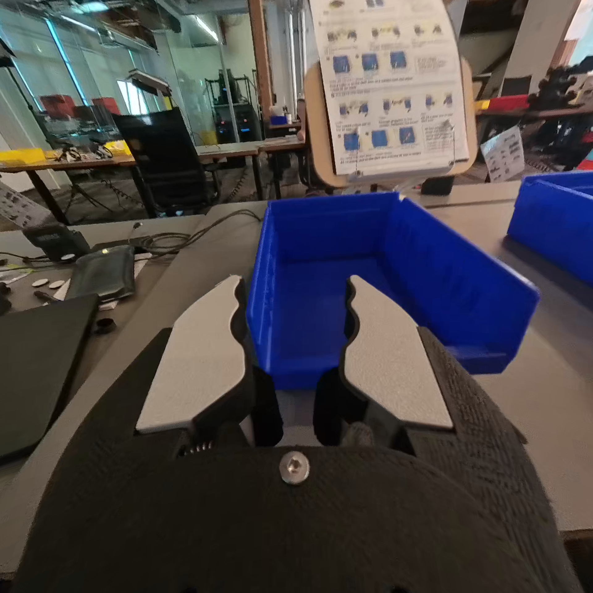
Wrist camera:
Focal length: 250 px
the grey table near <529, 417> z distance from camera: 20.7 cm
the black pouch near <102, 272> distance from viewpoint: 47.9 cm
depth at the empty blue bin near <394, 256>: 39.4 cm
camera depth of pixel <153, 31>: 488.2 cm
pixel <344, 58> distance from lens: 47.2 cm
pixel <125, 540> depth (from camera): 4.1 cm
